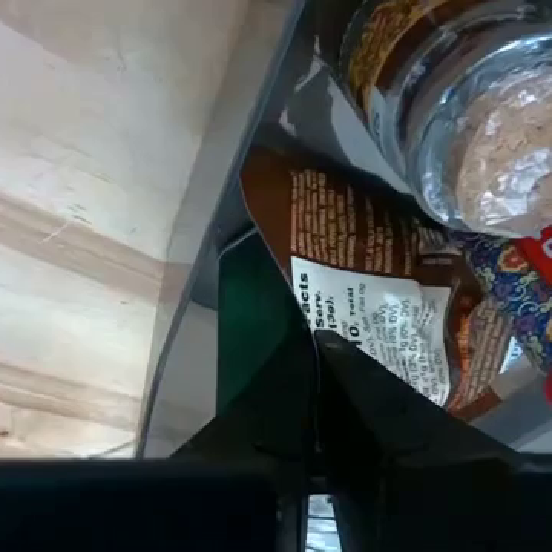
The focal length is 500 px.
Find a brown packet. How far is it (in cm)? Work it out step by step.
Pixel: (387, 285)
Edge pixels: (244, 194), (505, 352)
Size in the image = sqrt((505 - 244)^2 + (352 - 194)^2) = 305 px
Physical size: about 8.3 cm
Distance from the camera = focal length * physical size / size in the image = 500 * 8.3 / 305 = 13.6 cm
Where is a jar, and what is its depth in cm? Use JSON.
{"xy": [482, 83], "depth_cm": 7.4}
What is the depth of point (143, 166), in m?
0.14
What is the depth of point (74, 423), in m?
0.22
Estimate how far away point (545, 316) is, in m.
0.10
